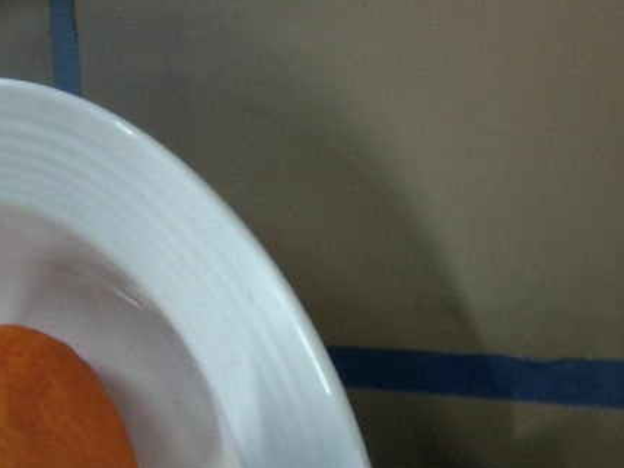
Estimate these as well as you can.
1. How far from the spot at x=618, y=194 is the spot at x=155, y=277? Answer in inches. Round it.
About 4 inches
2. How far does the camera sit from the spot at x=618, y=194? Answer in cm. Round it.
About 13 centimeters
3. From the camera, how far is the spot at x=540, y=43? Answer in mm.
About 139 millimeters
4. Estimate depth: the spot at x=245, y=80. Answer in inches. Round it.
About 7 inches
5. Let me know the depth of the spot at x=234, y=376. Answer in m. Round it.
About 0.14 meters
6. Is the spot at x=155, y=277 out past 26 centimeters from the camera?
No
